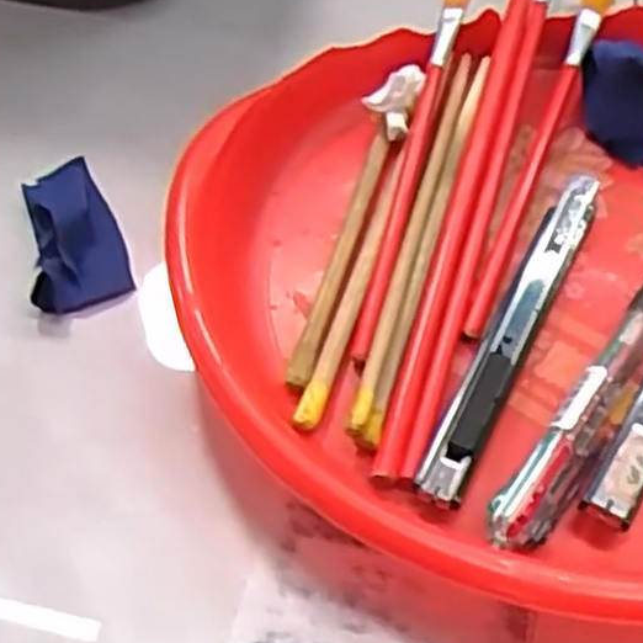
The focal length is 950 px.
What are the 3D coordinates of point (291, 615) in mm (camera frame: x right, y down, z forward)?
(-8, 81, 256)

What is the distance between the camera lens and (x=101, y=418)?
11.83 inches

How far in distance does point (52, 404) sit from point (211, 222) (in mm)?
77

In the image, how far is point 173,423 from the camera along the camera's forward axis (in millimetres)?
297

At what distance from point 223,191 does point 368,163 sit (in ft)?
0.190

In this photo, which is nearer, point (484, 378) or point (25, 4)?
point (484, 378)

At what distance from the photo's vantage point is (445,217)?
1.070ft

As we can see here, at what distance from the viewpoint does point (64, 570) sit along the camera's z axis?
27.1 cm

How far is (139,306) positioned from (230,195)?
0.157 ft

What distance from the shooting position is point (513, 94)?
35.5 cm

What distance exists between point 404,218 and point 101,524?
141 millimetres

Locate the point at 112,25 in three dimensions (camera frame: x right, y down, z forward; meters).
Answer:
(-0.085, -0.120, 0.408)

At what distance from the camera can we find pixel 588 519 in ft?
0.870

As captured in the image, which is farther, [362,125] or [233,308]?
[362,125]

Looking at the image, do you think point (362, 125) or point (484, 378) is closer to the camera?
point (484, 378)

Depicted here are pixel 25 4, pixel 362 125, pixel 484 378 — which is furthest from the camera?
pixel 25 4

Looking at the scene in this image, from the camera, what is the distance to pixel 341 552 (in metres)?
0.264

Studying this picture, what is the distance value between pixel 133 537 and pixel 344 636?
70 mm

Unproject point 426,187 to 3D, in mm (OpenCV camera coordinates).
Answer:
(37, -45, 332)

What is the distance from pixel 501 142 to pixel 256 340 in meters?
0.120

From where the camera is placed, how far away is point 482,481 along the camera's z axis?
26.7 cm

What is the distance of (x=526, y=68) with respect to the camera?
14.26 inches

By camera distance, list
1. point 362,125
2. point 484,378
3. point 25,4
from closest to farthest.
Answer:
1. point 484,378
2. point 362,125
3. point 25,4
